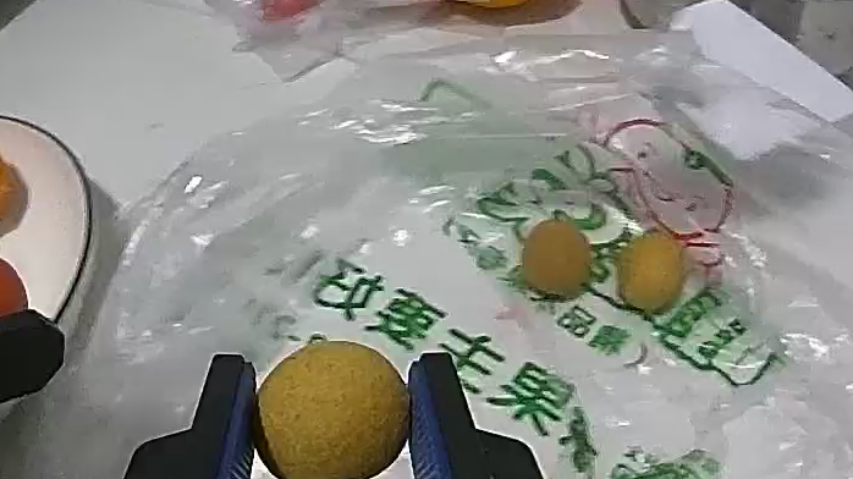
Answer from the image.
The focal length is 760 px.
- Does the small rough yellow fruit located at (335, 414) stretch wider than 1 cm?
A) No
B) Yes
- B) Yes
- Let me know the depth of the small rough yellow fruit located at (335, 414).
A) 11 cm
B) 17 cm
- A) 11 cm
